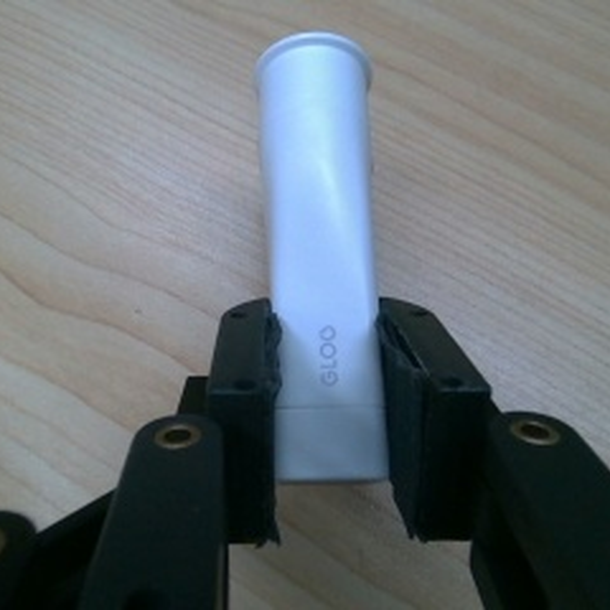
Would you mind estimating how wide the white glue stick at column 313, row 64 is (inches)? 0.6
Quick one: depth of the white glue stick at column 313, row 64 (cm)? 9.1
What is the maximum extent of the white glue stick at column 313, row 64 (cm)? 7.1
